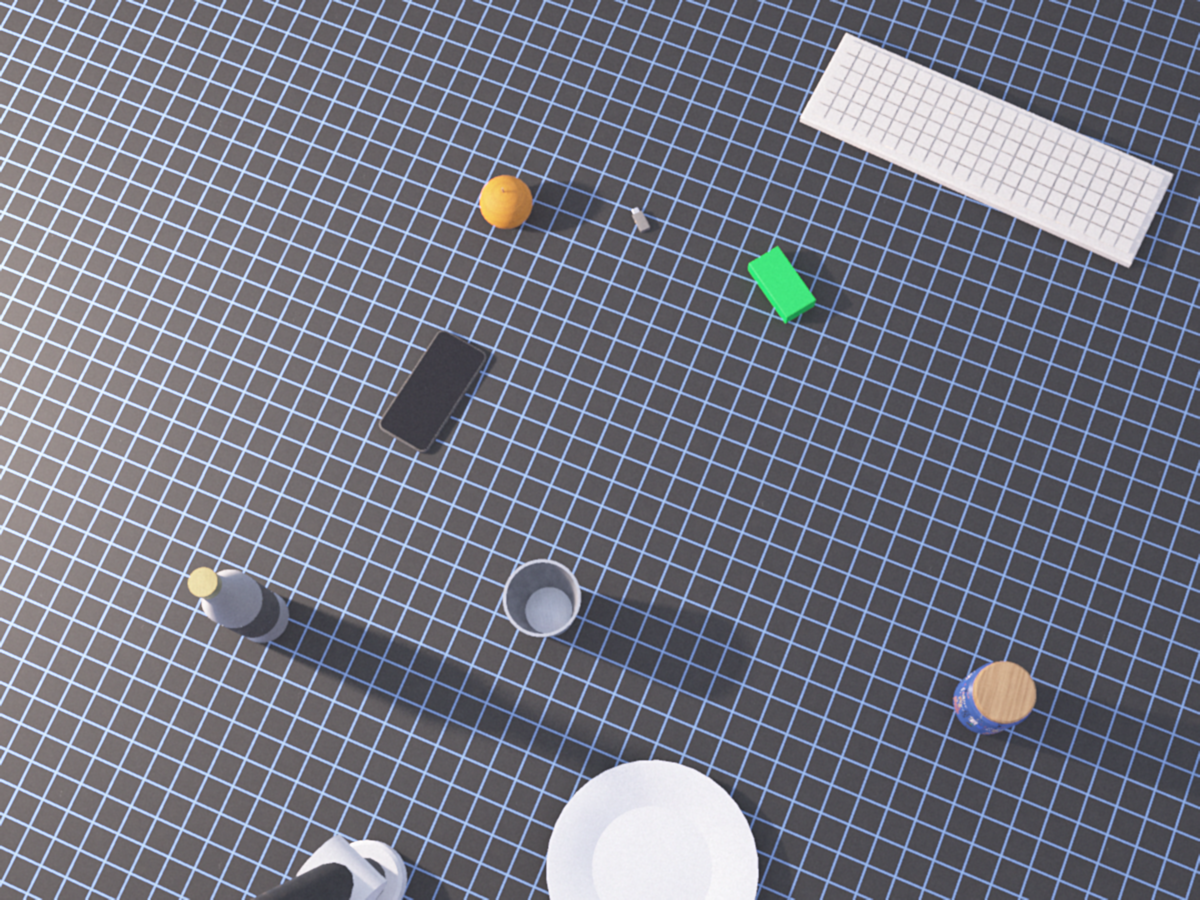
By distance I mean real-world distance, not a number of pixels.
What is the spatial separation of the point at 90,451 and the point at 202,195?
35.1 centimetres

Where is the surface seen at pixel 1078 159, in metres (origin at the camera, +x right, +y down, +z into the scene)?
(0.579, -0.352, 1.855)

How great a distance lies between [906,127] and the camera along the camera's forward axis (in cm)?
188.2

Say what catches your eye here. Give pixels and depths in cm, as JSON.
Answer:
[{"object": "bottle", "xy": [240, 603], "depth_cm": 162.5}, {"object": "keyboard", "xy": [988, 149], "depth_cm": 186.5}]

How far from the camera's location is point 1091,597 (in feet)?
5.69

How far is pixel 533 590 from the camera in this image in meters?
1.76

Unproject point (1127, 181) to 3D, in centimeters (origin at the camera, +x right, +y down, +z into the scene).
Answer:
(63.6, -32.4, 184.8)

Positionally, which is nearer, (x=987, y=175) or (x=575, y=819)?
(x=575, y=819)

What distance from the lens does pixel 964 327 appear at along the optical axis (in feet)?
5.99

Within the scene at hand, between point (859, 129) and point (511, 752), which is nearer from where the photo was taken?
point (511, 752)

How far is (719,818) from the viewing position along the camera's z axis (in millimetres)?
1683

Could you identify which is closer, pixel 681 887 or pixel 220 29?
pixel 681 887

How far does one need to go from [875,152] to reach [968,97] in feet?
0.44

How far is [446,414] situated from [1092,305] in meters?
0.78

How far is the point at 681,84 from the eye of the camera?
193.0 cm

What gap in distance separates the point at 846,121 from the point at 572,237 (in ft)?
1.20

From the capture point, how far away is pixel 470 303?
186.9cm

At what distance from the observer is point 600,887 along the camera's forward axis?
167.9 cm
